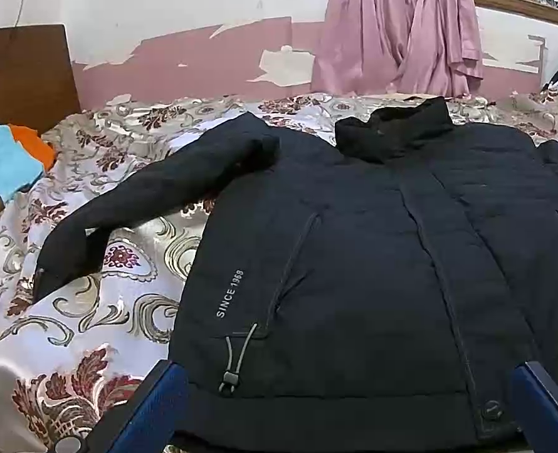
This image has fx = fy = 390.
Of the spot at pixel (434, 67) and the spot at pixel (83, 240), the one farther from the camera is the spot at pixel (434, 67).
The vector from the spot at pixel (413, 230) to the spot at pixel (83, 240) has a length of 0.355m.
Measured from the camera, the spot at pixel (295, 122) is 0.894m away.
The photo places the spot at pixel (488, 131) at a depth of 0.634m.
Comparing the spot at pixel (430, 390) and the spot at pixel (413, 230), the more distant object is the spot at pixel (413, 230).
The z-distance from the camera to the spot at pixel (196, 305) is 0.309m.
The spot at pixel (488, 131) and the spot at pixel (295, 122) are 0.438m apart.
